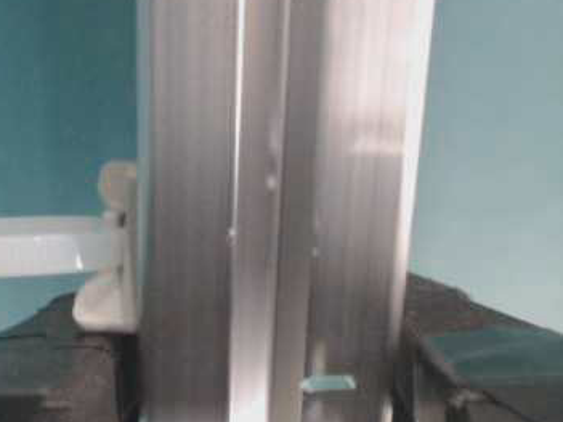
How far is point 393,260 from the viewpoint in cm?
11.2

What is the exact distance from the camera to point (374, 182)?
0.11m

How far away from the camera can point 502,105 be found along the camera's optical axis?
26.2 cm

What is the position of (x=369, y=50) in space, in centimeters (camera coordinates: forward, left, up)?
(10.6, -0.9, 1.7)

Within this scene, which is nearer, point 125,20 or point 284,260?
point 284,260

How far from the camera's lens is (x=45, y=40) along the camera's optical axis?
0.25 m

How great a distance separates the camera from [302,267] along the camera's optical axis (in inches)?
4.37

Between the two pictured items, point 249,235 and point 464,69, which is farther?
point 464,69

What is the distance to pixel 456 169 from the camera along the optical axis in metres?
0.27

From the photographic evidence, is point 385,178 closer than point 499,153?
Yes

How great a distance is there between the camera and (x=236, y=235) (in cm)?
10.9

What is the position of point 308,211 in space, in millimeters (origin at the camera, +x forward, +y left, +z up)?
(109, -3, 0)

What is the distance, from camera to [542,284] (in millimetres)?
274

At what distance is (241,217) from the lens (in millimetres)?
109

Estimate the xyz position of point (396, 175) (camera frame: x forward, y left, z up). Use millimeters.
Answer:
(109, -12, 4)

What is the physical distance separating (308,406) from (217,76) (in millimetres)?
39

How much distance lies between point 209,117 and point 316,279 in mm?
21

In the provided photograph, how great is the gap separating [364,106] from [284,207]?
0.01 m

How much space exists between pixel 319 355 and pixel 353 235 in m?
0.01

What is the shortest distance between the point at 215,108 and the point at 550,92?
17.4 cm
